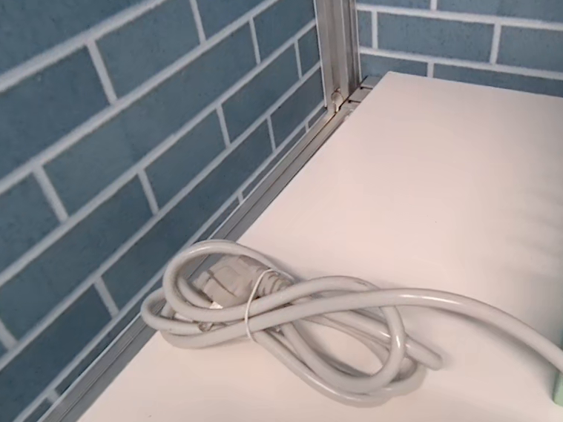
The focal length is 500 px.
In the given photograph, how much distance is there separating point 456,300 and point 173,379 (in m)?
0.160

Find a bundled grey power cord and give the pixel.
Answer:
(284, 321)

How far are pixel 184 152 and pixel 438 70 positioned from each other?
27.6 centimetres

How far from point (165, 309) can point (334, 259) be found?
0.110 meters

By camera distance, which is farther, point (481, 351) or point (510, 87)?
point (510, 87)

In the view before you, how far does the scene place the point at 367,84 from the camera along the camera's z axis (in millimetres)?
559

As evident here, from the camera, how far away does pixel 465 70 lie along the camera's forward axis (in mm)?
492

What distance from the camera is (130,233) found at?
375 mm

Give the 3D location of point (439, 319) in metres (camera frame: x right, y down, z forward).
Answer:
(0.092, 0.059, 0.273)

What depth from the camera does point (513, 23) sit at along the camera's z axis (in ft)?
1.448

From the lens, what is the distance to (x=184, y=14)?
14.81 inches

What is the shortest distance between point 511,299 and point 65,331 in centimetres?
28.3

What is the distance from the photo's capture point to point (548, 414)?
0.218 m

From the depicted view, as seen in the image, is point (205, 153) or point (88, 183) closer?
point (88, 183)

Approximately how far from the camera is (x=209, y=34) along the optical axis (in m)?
0.401

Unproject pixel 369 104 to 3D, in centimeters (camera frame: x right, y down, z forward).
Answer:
(8.8, -9.4, 48.4)

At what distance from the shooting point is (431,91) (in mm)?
481

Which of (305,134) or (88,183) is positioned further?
(305,134)
